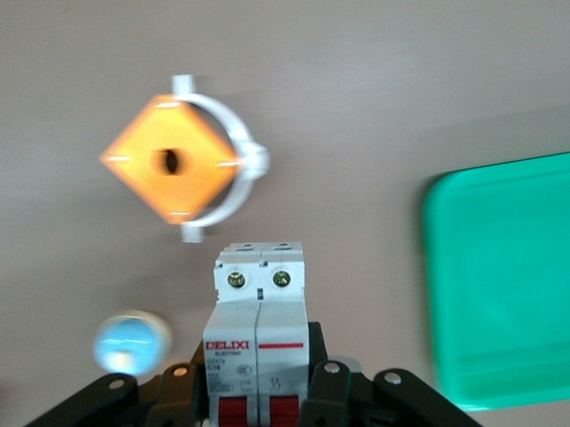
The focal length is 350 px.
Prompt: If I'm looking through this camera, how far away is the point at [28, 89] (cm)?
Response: I'd estimate 31.1 centimetres.

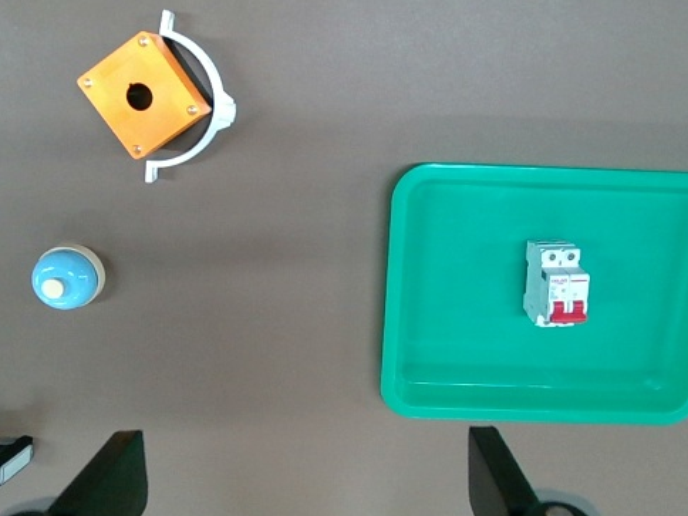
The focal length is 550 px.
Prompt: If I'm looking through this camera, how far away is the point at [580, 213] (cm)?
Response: I'd estimate 53.4 centimetres.

